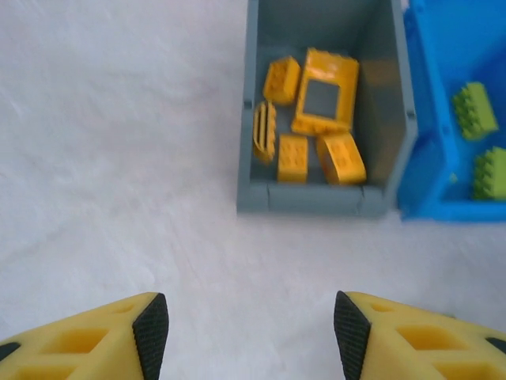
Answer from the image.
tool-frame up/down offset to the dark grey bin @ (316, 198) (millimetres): 67 down
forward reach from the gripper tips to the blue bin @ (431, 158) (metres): 0.20
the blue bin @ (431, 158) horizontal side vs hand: right
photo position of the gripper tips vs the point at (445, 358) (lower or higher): higher
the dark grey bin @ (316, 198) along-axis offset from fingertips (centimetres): 20
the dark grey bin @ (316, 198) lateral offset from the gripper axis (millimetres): 66 right
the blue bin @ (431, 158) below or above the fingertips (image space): above
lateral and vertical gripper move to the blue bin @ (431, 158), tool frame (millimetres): 166 right, then 24 down
